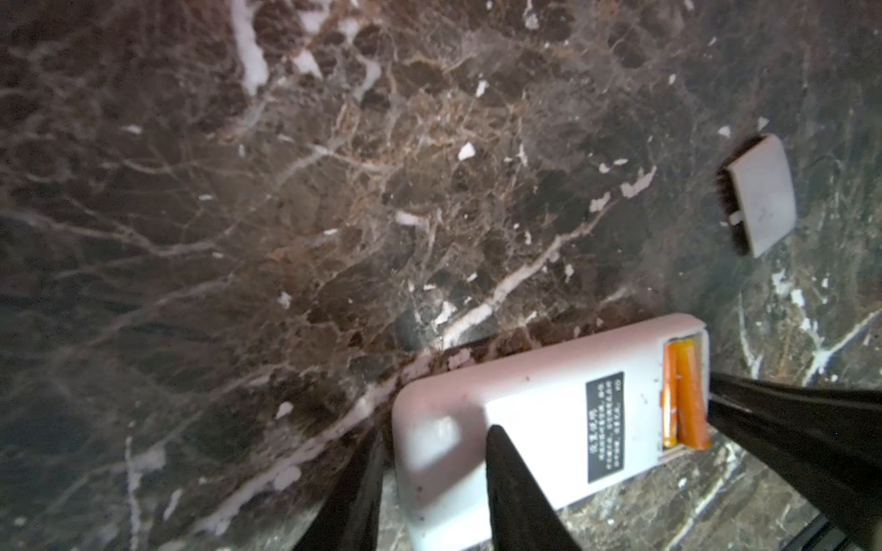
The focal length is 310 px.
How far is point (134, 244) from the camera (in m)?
0.077
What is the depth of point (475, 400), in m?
0.095
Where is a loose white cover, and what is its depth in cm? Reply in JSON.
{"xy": [759, 191], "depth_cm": 14.8}
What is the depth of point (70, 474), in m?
0.078
